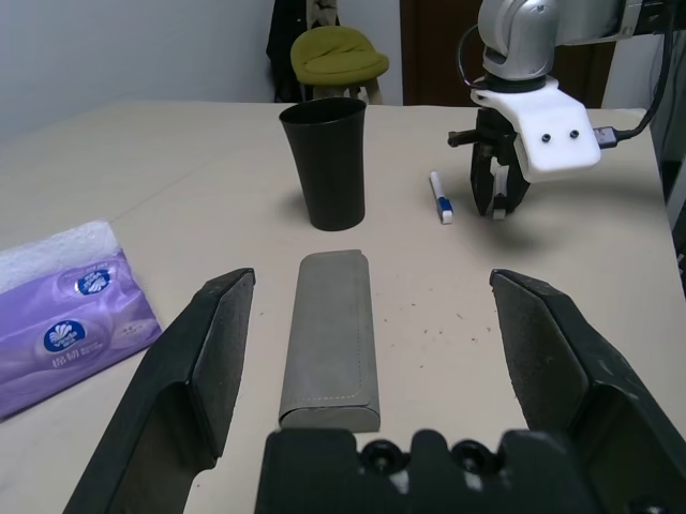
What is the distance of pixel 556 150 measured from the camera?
0.29 m

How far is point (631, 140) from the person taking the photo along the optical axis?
52.2cm

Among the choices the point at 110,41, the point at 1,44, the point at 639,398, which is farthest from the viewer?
the point at 110,41

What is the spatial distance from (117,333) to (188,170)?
37.9 cm

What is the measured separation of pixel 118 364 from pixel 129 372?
1.4 cm

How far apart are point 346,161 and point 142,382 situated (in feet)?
1.09

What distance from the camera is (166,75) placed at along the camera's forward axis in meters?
1.82

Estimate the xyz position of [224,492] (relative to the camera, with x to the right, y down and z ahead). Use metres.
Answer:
(-0.064, 0.127, 0.228)

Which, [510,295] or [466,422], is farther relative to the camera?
[466,422]

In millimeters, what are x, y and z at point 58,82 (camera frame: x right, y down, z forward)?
(-982, -611, 1440)

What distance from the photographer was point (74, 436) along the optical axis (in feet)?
0.88

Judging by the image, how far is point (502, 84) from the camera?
1.084ft

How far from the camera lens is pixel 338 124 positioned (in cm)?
35.8

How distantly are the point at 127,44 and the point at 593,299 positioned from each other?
189.8 centimetres

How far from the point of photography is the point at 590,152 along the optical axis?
0.937 ft

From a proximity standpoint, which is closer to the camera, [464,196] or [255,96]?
[464,196]

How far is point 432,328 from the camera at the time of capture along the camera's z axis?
0.31 meters

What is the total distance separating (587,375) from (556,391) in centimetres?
1.2

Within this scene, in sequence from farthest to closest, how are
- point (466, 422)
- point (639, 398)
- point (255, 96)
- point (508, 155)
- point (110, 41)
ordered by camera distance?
point (255, 96)
point (110, 41)
point (508, 155)
point (466, 422)
point (639, 398)

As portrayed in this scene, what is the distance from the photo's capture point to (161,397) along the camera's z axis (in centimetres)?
7.6

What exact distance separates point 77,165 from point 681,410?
2.764ft

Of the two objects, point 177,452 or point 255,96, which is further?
point 255,96

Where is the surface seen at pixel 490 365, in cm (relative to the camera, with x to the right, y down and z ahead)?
(9.6, 6.9, 27.3)
